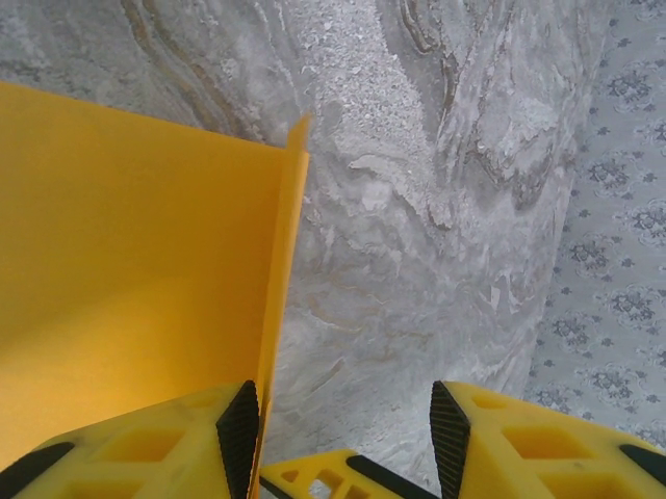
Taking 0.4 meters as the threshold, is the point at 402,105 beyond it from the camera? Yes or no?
No

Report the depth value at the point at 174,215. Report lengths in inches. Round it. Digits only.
5

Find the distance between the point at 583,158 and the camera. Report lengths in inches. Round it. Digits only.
22

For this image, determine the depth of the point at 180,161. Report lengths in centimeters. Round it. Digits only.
12

